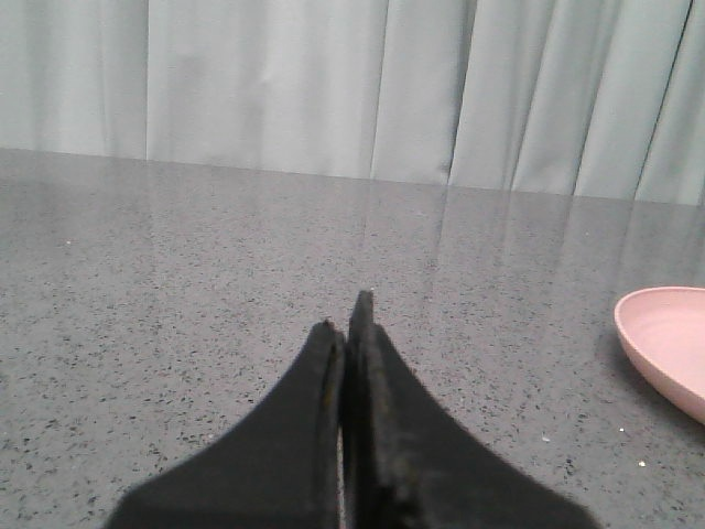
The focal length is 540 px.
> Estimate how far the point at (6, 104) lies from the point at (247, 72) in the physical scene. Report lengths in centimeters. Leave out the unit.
32.4
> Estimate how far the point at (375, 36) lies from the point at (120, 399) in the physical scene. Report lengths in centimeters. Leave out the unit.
58.2
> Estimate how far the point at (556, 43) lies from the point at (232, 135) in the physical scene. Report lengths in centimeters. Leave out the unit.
45.5
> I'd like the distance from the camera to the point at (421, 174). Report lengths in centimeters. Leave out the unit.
78.1
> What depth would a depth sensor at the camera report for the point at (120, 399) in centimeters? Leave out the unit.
26.4
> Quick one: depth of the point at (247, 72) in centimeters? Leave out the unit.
72.5
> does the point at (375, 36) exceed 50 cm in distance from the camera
yes
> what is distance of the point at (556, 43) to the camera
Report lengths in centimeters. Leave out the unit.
72.8
